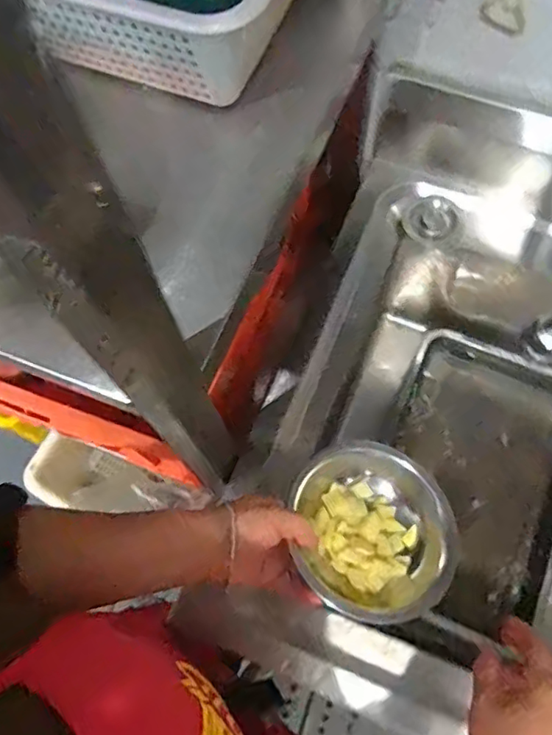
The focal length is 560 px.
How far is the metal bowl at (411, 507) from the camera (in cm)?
54.9
